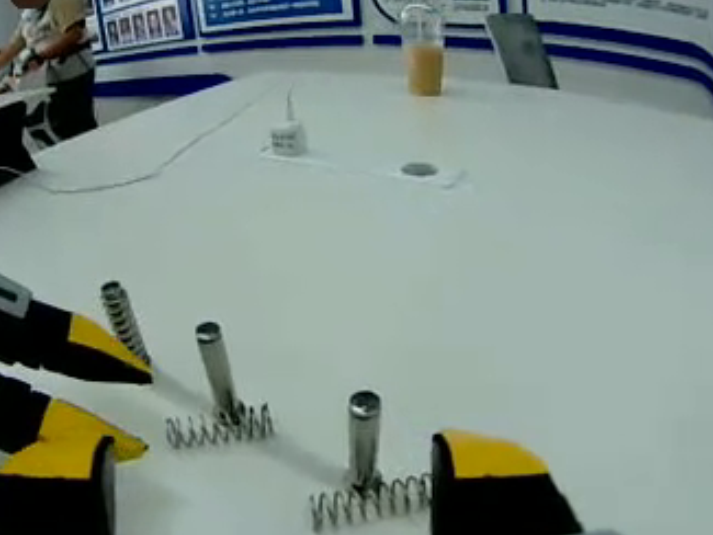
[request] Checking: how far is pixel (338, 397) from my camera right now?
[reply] 23.5 centimetres.
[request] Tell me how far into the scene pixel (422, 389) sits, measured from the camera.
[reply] 23.8 centimetres.
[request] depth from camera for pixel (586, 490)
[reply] 17.5 centimetres.
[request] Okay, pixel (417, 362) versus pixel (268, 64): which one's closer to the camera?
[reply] Pixel (417, 362).
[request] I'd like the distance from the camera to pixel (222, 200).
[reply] 45.1 centimetres.
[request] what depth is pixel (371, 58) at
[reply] 224.9 centimetres.
